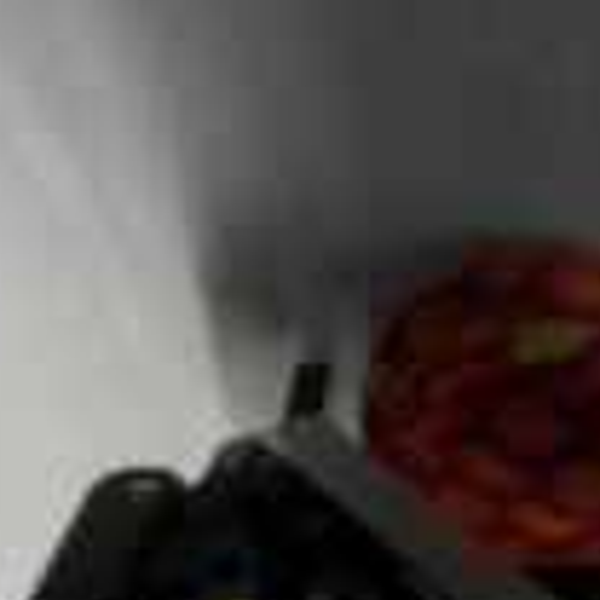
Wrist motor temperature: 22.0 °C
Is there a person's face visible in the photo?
No, there isn't.
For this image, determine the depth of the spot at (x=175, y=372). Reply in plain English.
Approximately 6.7 in.
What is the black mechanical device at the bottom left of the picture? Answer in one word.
Gripper
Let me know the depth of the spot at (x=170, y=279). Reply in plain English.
Estimated at 6.4 in.
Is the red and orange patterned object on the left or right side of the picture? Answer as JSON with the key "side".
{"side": "right"}
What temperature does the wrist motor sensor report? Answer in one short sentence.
The wrist motor temperature is 22.0 °C.
